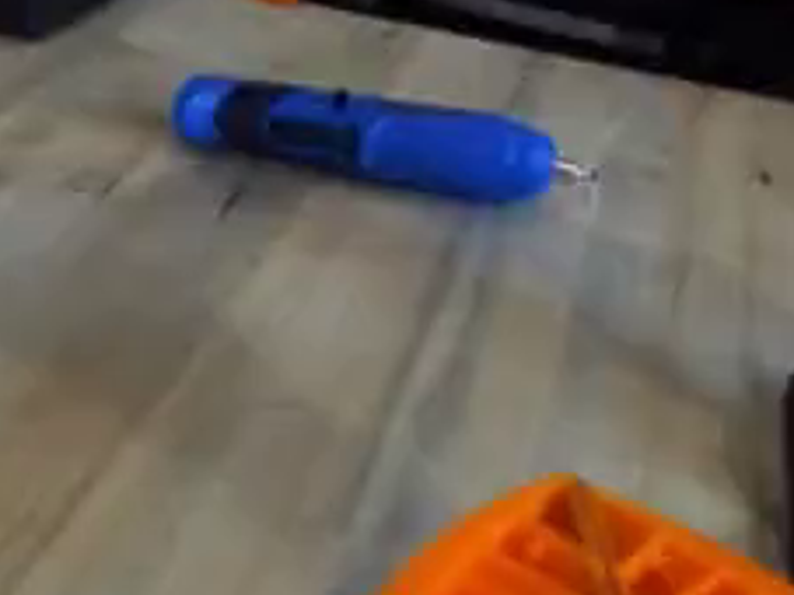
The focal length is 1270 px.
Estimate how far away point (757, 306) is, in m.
0.63
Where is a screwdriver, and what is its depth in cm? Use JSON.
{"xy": [459, 155], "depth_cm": 66.5}
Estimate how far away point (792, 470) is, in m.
0.50
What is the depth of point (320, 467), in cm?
48.2
